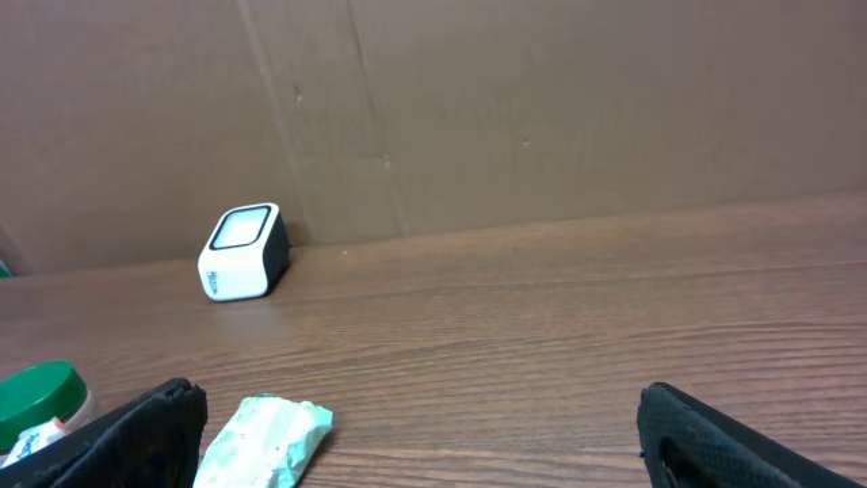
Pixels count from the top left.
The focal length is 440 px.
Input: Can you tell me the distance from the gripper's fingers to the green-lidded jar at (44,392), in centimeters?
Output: 35.2
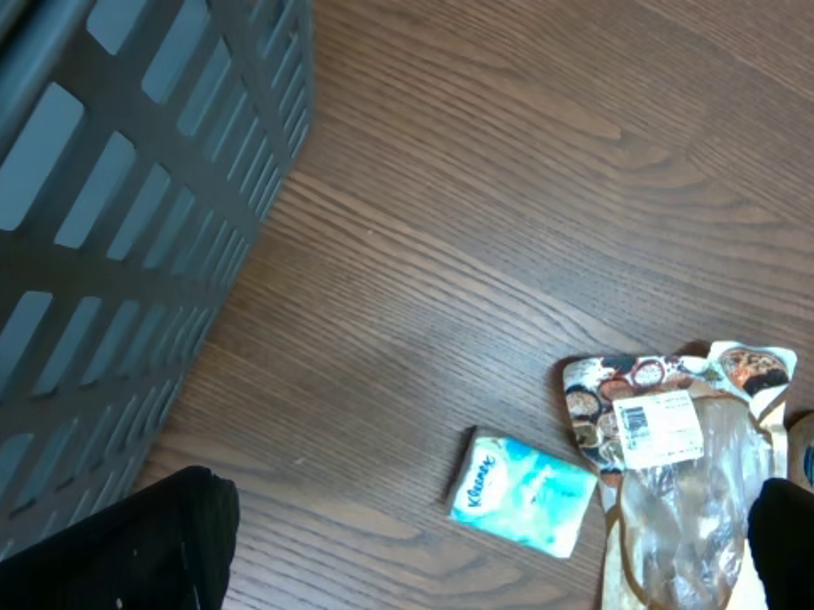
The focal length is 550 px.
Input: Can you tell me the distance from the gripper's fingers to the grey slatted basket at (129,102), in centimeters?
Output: 11.7
